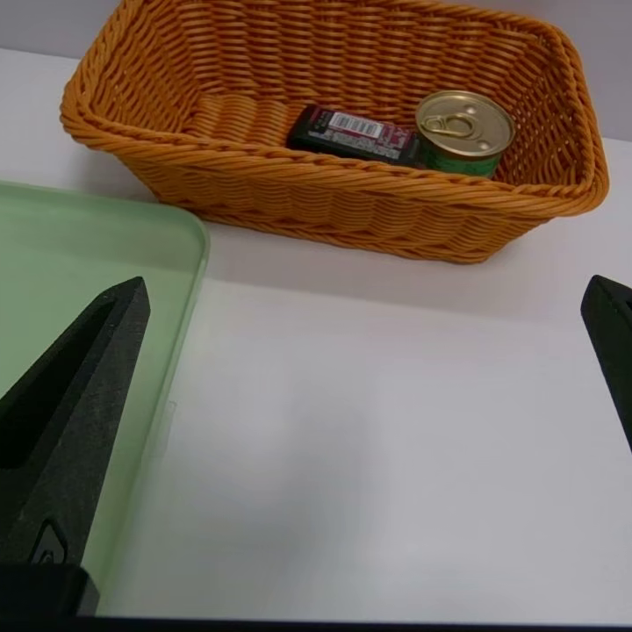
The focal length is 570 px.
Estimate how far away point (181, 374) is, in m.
0.31
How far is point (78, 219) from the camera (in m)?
0.36
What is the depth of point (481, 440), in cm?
30.0
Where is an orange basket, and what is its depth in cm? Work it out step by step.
Location: (327, 190)
Opposite edges: (75, 72), (606, 159)
Apparent size = sqrt((606 - 75)**2 + (159 - 72)**2) = 538 px
True size ~ 29.3 cm
Depth = focal length * true size / apparent size = 570 * 29.3 / 538 = 31.0 cm
